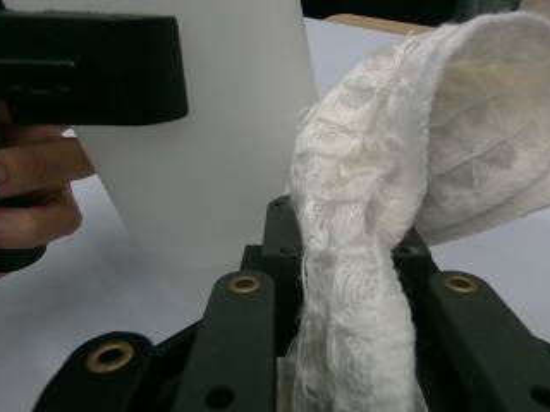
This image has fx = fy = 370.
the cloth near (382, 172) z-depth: 78 mm.
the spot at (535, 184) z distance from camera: 114 mm.
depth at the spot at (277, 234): 89 mm.
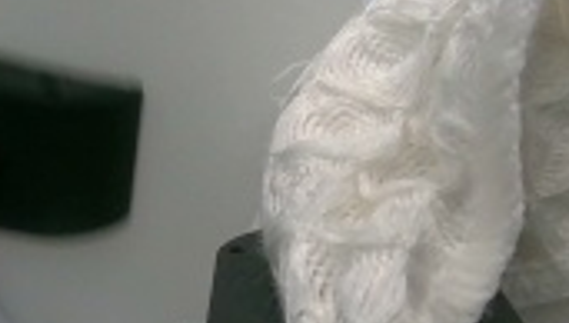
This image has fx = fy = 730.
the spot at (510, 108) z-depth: 79 mm.
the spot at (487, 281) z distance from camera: 79 mm.
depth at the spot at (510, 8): 79 mm.
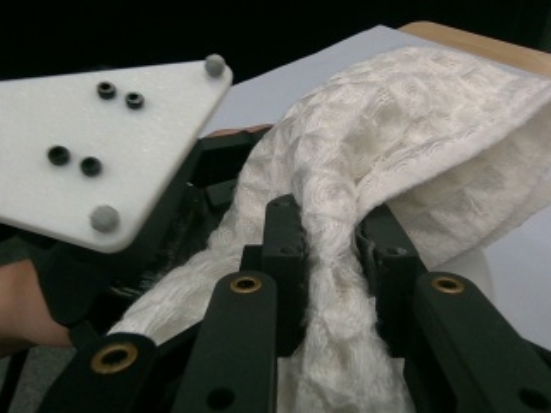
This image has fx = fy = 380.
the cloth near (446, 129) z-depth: 100 mm.
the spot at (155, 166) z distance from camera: 100 mm.
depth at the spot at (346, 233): 83 mm.
